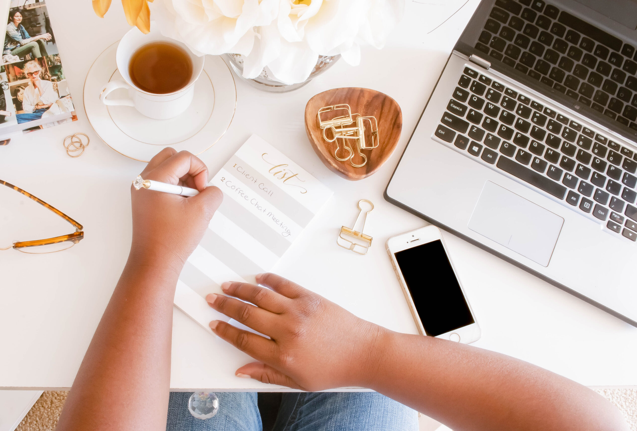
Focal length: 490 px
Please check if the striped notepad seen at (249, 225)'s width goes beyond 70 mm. yes
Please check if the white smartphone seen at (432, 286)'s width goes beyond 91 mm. no
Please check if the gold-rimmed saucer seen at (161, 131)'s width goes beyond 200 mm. no
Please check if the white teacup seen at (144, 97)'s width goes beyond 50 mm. yes
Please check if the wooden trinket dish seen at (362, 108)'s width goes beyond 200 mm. no
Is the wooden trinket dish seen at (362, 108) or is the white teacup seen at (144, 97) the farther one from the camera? the wooden trinket dish
